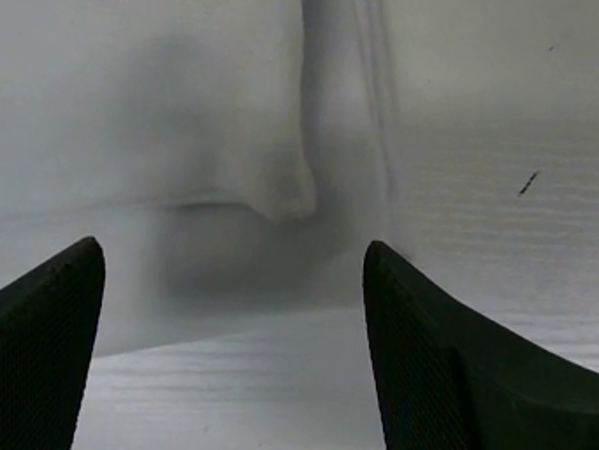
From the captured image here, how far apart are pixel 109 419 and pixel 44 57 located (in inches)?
4.06

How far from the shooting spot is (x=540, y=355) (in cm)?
9.0

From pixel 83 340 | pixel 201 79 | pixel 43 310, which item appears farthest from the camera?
pixel 201 79

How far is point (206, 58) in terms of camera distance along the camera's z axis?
16.7cm

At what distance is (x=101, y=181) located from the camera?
181 millimetres

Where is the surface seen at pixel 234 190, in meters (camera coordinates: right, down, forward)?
(-0.017, -0.009, 0.177)

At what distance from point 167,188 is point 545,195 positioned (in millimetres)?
99

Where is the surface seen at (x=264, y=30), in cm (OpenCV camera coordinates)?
(-0.8, -4.7, 16.2)

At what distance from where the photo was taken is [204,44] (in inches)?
6.55

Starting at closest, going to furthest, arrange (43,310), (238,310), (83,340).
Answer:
(43,310)
(83,340)
(238,310)

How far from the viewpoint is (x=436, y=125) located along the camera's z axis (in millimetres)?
178

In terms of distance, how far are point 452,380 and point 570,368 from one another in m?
0.015

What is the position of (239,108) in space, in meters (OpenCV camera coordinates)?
(-0.015, -0.029, 0.169)

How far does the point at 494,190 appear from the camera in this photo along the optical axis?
0.598 feet

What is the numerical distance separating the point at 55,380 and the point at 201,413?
3.54 inches

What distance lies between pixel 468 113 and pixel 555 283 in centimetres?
5.2

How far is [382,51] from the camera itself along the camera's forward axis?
0.173 meters

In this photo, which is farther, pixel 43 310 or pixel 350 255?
pixel 350 255

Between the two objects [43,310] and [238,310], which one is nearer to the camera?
[43,310]

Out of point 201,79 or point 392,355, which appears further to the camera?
point 201,79

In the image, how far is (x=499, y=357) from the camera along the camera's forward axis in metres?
0.088

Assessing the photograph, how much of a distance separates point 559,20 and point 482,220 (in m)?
0.054

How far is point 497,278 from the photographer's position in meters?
0.188
